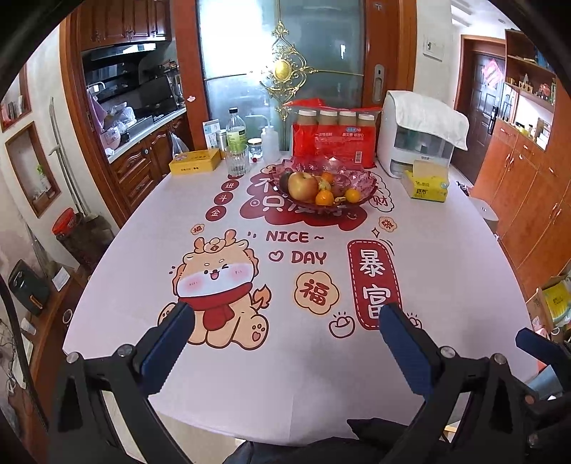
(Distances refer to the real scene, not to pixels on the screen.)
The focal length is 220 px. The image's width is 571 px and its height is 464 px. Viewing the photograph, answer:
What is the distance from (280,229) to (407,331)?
42.8 cm

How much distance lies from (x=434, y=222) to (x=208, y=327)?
605mm

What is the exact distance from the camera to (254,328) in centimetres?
33.7

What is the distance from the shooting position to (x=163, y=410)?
22.8 cm

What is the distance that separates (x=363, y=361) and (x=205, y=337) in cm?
25.8

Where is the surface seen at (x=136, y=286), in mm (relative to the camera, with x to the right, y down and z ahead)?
(-321, 95, 393)

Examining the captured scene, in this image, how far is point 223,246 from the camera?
466mm

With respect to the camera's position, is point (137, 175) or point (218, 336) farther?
point (137, 175)

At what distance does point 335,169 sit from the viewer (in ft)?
2.017

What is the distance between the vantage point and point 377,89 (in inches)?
23.71

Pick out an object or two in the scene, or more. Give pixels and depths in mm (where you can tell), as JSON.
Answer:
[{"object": "yellow tissue pack", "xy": [427, 184], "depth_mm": 542}, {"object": "tablecloth", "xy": [286, 357], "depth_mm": 302}, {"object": "ribbed drinking glass", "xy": [236, 160]}, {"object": "yellow tin", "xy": [195, 161], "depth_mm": 695}, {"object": "large apple", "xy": [302, 186], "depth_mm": 437}, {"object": "glass fruit bowl", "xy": [364, 180]}]

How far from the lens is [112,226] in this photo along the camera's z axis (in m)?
1.195

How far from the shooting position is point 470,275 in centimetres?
37.6

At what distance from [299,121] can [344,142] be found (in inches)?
6.17

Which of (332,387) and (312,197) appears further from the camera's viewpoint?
(312,197)

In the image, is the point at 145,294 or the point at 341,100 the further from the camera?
the point at 341,100

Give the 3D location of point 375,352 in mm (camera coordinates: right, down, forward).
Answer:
(146, 176, 296)

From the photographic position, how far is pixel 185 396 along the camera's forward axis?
0.825 ft
